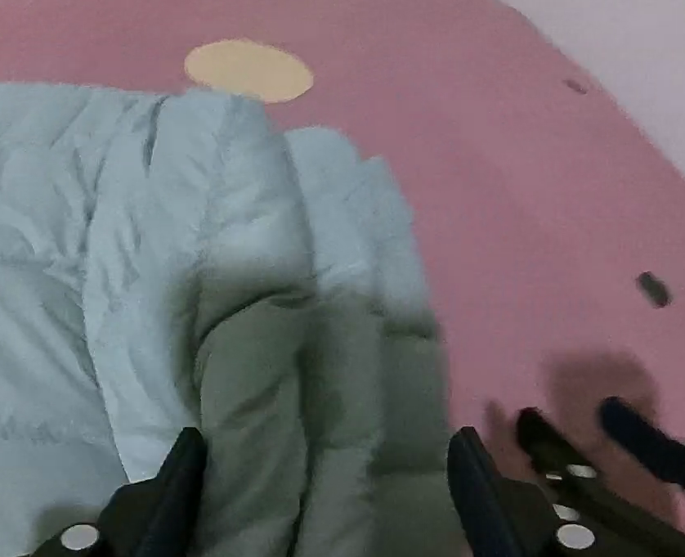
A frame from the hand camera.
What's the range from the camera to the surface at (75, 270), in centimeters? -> Approximately 19.6 centimeters
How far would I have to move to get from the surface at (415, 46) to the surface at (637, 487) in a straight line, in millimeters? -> Approximately 556 millimeters
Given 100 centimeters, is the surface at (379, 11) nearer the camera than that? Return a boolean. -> True
